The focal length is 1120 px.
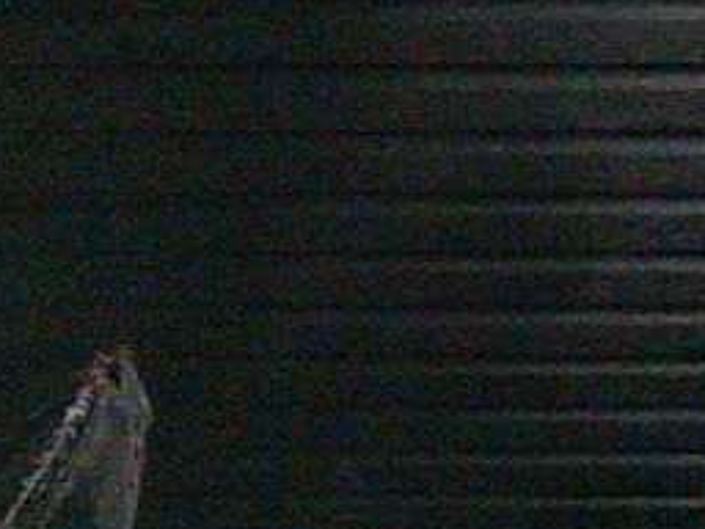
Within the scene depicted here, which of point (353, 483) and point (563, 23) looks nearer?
point (563, 23)

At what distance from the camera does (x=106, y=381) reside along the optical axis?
3.85 inches

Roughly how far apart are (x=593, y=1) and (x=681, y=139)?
54mm

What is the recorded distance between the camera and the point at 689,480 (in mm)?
408

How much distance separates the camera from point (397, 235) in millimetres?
348

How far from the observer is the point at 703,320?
362mm

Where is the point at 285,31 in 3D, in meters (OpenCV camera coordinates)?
(-0.019, -0.066, 0.315)

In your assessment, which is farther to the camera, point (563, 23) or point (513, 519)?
point (513, 519)

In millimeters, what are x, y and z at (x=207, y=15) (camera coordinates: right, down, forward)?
(-40, -70, 314)

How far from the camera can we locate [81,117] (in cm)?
33.7

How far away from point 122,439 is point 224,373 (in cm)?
29.0

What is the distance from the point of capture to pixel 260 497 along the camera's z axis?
0.427m

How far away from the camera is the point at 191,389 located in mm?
395

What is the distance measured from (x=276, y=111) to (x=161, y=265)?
6.6 centimetres

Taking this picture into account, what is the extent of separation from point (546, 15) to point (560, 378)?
0.135 meters

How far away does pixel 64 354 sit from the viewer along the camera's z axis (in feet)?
1.277

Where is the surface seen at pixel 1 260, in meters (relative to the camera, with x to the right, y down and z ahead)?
(-0.110, -0.002, 0.370)

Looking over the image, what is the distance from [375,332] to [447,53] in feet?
0.336

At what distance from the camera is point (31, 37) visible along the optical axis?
0.325 meters

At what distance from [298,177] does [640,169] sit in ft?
0.338
